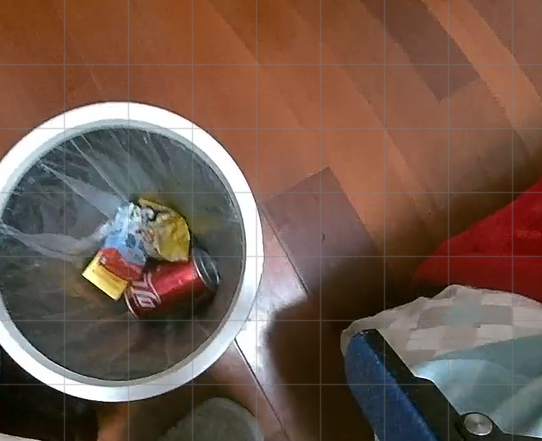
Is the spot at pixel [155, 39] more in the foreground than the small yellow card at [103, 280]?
No.
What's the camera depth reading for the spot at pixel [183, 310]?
Around 20.7 in.
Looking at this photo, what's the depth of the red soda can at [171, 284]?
Around 19.8 in.
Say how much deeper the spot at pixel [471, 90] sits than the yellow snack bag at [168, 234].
Around 7.2 in.
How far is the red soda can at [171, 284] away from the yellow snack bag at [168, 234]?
Around 2.4 in.
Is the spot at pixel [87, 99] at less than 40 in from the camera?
Yes.
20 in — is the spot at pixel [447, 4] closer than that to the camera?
No.
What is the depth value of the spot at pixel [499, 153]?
Around 26.7 in.
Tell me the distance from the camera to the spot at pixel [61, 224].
Around 17.2 in.
